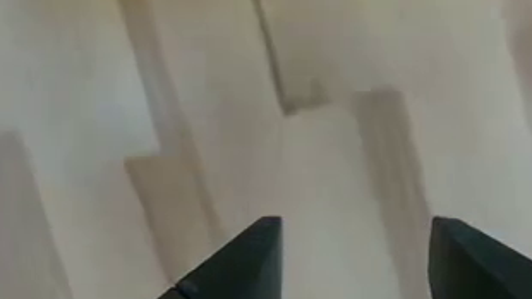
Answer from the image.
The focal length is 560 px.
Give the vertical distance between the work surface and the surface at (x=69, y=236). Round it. 0 cm.
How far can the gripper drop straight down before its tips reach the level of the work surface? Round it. 9 cm.
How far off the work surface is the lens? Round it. 20 cm.
